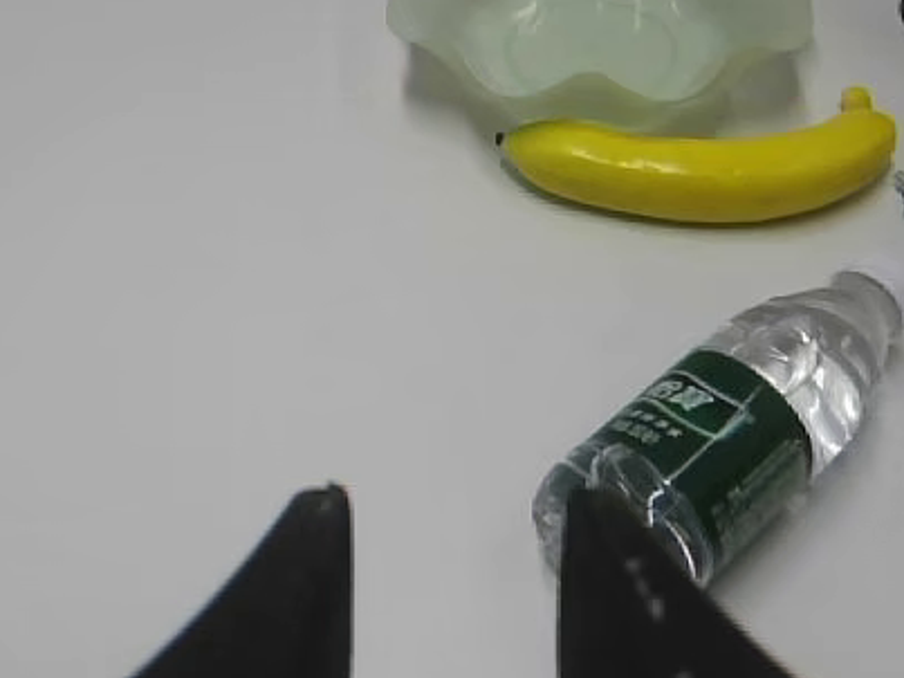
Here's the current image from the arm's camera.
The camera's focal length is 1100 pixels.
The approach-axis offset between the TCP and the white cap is 298mm.
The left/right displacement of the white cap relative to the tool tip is 169mm to the right.
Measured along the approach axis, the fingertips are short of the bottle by 204mm.
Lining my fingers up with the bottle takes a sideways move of 90mm to the right.
